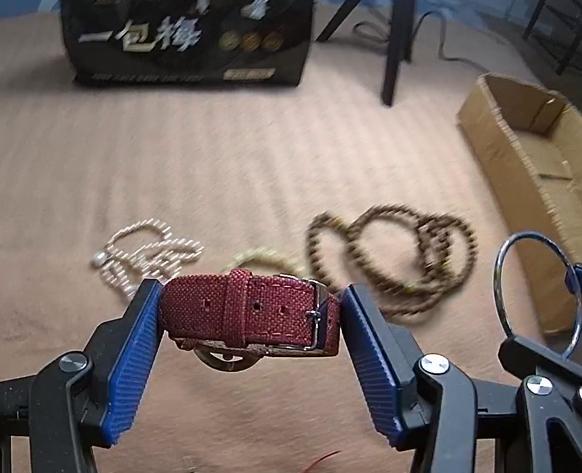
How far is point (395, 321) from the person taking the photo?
24.4 cm

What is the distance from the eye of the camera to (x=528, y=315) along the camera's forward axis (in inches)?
10.36

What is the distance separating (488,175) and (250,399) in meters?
0.287

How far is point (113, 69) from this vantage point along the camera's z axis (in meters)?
0.301

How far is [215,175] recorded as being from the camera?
28.2 cm

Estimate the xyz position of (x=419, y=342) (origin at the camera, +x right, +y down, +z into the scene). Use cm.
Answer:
(8.6, 7.2, 23.8)

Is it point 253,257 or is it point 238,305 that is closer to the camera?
point 238,305

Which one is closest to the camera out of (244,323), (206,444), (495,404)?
(495,404)

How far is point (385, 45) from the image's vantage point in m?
0.456

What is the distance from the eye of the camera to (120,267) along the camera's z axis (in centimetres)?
22.7

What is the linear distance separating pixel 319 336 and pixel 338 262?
0.162 m

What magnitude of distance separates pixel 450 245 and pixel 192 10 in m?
0.297

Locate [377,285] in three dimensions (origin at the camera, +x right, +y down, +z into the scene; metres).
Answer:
(0.060, 0.034, 0.256)

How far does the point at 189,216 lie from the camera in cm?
25.8

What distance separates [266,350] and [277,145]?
9.30 inches

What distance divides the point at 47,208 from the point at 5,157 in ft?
0.254

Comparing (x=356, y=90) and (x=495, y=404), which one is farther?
(x=356, y=90)

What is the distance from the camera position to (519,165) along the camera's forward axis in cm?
27.4

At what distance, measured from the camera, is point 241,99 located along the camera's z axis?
33.6 cm

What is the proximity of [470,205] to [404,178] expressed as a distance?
0.222 ft

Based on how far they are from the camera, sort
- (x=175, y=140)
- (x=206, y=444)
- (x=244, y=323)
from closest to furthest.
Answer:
(x=244, y=323) → (x=206, y=444) → (x=175, y=140)

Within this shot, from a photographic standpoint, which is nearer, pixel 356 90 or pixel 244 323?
pixel 244 323

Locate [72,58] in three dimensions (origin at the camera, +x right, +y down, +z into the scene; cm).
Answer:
(-20.2, -16.3, 28.4)
